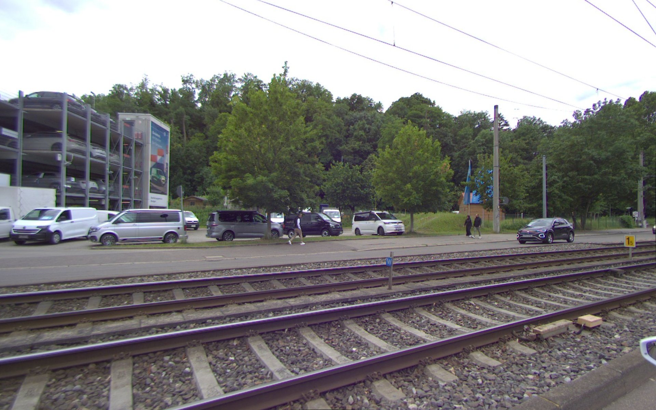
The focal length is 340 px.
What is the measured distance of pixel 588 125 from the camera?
37.6 meters

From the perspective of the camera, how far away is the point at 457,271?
27.7 feet

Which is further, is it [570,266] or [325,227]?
[325,227]

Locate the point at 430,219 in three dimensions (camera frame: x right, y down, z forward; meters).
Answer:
(9.98, 1.20, 33.62)

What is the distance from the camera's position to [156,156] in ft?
120

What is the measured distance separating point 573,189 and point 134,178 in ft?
152

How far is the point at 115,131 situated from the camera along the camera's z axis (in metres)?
29.7

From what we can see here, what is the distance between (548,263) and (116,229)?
1959 centimetres

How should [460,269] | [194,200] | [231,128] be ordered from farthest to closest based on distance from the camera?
[194,200]
[231,128]
[460,269]

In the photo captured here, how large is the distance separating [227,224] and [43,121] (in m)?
16.6

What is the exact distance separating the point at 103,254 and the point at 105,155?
18689 mm

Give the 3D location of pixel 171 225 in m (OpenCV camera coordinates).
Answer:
(-9.17, 1.01, 19.41)

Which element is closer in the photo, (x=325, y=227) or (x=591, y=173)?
(x=325, y=227)

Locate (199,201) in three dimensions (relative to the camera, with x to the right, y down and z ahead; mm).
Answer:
(-18562, -895, 47570)

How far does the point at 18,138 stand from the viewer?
74.4ft

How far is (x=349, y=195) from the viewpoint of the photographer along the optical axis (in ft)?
158

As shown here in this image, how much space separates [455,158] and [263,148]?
66.3 meters

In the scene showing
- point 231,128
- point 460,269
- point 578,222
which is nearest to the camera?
point 460,269

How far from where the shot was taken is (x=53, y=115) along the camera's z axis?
24764mm

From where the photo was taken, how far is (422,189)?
28.2 metres

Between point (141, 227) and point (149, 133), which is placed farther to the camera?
point (149, 133)

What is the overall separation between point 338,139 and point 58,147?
60940mm

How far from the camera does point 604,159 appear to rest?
36882 mm
